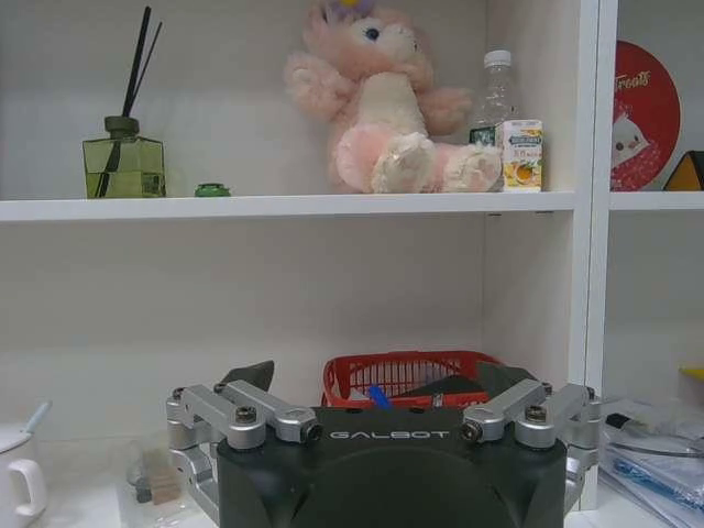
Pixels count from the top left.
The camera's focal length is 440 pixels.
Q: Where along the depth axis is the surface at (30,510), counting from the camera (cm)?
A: around 44.9 cm
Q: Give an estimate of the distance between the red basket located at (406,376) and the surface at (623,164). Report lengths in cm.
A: around 43.6 cm
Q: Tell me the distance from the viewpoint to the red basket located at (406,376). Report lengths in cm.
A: around 67.1 cm
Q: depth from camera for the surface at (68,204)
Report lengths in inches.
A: around 15.4 in
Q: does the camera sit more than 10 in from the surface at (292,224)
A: yes
